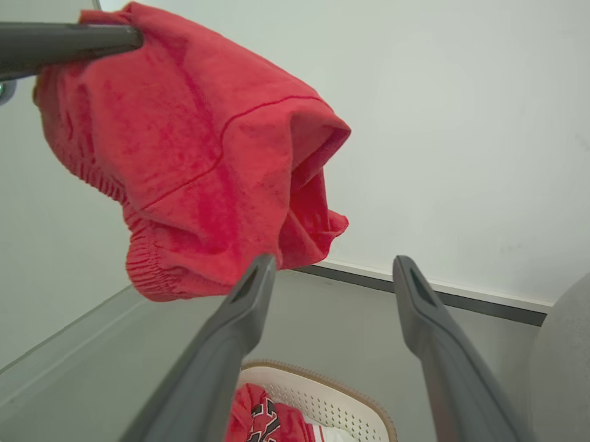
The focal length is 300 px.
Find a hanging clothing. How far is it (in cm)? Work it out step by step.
Pixel: (204, 153)
Endpoints: (104, 194), (297, 78)
Apparent size = sqrt((297 - 104)^2 + (194 - 78)^2) = 225 px
Physical size ≈ 11.7 cm
Distance = focal length * physical size / apparent size = 300 * 11.7 / 225 = 15.6 cm
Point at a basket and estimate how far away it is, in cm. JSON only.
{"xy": [339, 392], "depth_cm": 47.5}
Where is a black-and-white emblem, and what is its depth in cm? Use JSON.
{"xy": [263, 417], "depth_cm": 46.8}
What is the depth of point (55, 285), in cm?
68.7
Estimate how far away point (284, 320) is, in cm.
82.8
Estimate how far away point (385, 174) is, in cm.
70.9
